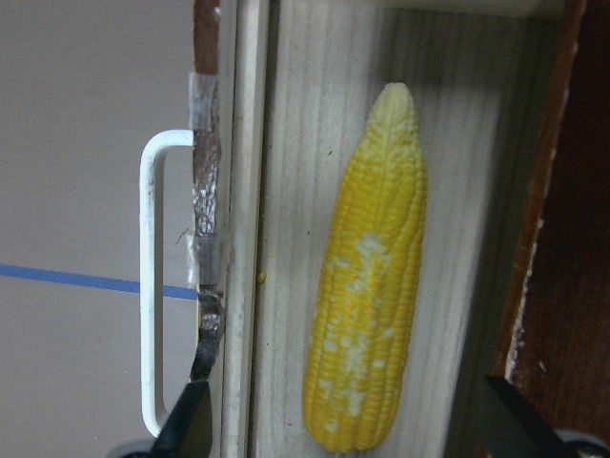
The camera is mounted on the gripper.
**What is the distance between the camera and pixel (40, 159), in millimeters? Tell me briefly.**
Seen from the camera, pixel (40, 159) lies at a depth of 356 mm.

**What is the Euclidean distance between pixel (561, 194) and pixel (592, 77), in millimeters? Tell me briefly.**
The actual distance between pixel (561, 194) and pixel (592, 77) is close to 39 mm.

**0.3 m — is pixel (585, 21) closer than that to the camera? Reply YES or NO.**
YES

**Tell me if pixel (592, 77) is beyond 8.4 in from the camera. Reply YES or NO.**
NO

